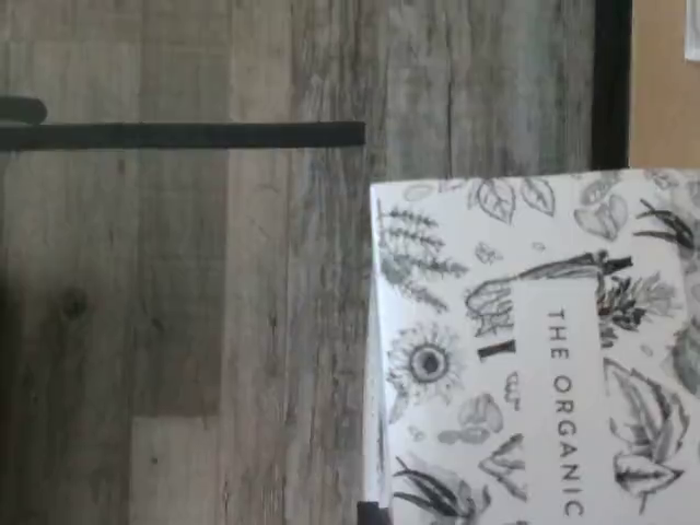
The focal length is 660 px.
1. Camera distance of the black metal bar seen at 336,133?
495 mm
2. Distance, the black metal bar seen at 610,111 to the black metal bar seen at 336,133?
201 mm
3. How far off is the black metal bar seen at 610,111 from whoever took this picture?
484 mm
